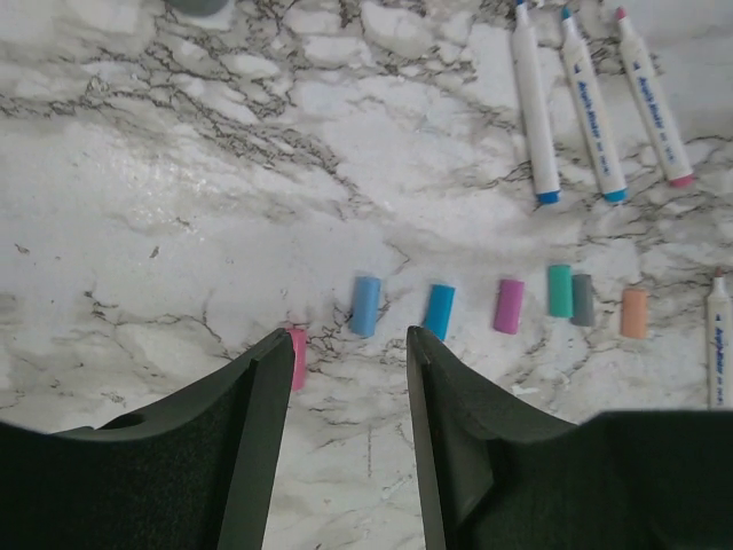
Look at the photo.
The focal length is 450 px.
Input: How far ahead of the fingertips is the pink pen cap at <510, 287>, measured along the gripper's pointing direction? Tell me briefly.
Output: Roughly 8.0 centimetres ahead of the tips.
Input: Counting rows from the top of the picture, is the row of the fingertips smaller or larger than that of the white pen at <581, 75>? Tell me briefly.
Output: The row number is larger for the fingertips.
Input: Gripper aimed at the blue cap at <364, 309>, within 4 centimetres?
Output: No.
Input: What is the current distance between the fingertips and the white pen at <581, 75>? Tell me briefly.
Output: 20.6 centimetres in a straight line.
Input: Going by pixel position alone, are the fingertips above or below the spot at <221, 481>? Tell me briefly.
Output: In the photo, the fingertips are above the spot at <221, 481>.
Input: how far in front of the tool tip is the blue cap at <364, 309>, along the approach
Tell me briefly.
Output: The blue cap at <364, 309>: 5.8 centimetres.
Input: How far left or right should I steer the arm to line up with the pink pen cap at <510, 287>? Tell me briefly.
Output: Probably 8.8 centimetres to the right.
